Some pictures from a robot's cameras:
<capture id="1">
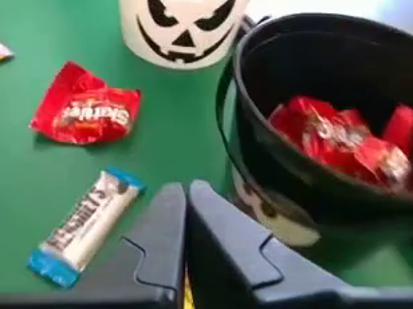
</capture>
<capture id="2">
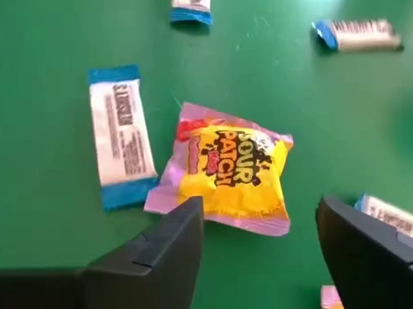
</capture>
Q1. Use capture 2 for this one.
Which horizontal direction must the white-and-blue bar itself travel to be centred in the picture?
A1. right

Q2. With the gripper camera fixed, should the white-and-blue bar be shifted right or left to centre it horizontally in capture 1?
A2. right

